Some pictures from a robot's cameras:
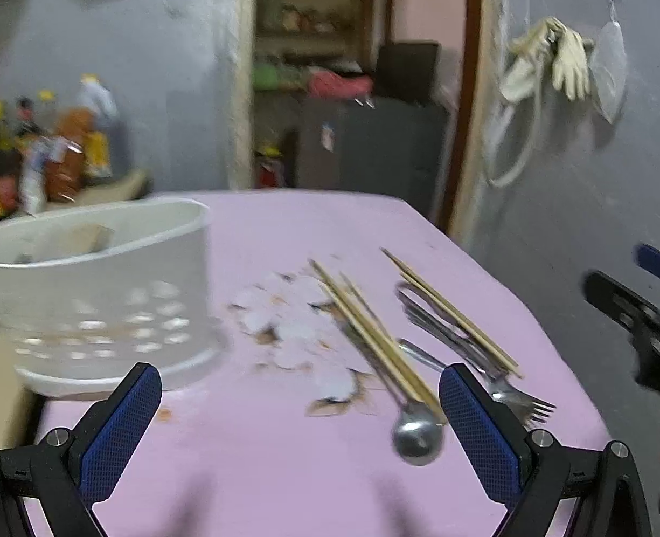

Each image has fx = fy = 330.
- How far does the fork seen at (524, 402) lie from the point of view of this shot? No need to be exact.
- Approximately 23 cm.
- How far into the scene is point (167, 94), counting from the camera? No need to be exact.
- Approximately 60 cm.
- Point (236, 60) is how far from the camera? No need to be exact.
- Approximately 61 cm.
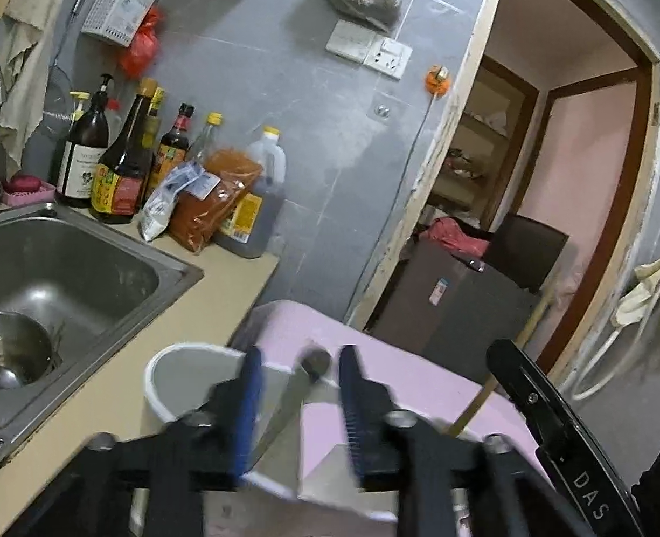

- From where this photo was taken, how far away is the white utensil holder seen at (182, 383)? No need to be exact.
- Approximately 13 cm.
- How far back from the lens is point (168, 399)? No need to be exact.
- Approximately 12 cm.
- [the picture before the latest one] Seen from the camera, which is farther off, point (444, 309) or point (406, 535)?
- Point (444, 309).
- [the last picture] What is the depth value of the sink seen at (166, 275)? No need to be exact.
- Approximately 43 cm.
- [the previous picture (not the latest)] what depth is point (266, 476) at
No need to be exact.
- Approximately 17 cm.
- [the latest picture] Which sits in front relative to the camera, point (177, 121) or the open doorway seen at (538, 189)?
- Point (177, 121).
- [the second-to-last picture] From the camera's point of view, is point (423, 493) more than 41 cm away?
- No.
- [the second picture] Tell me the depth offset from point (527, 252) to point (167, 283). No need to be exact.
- Approximately -89 cm.
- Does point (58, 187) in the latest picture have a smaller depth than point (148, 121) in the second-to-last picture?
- Yes.
